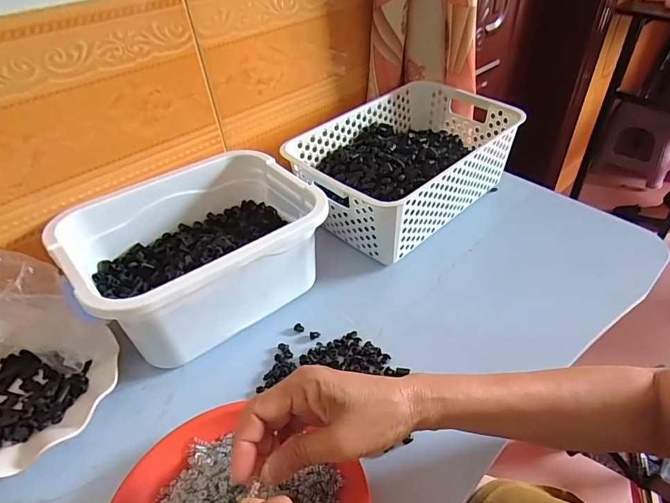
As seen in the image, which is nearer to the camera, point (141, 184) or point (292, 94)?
point (141, 184)

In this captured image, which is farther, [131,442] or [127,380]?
[127,380]

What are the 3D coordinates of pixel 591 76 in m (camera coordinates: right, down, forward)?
(0.840, -0.568, 1.366)

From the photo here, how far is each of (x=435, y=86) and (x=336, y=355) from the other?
0.460m

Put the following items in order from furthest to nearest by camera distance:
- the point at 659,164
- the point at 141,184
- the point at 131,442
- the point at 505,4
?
the point at 659,164 → the point at 505,4 → the point at 141,184 → the point at 131,442

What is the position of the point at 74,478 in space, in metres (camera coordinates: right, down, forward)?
(-0.220, 0.197, 0.390)

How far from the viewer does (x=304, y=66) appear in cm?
61.4

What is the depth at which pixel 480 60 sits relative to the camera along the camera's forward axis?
3.848 feet

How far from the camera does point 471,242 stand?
1.900 ft

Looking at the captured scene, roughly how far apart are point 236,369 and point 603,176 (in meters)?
1.702

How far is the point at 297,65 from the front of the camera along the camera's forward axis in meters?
0.606

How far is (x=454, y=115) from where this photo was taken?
68.1cm

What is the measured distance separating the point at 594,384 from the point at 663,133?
167.5cm

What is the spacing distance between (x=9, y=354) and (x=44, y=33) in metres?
0.312

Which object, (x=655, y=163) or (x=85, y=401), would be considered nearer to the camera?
(x=85, y=401)

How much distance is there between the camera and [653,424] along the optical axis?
306mm

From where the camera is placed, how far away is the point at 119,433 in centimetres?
42.2

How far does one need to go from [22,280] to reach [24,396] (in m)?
0.116

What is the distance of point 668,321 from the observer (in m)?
1.139

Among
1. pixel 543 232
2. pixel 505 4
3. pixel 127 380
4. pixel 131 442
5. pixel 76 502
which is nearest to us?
pixel 76 502

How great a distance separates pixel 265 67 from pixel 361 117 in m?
0.155

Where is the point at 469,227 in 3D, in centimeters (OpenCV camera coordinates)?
(19.3, -3.3, 60.0)

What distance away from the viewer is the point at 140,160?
52.5cm
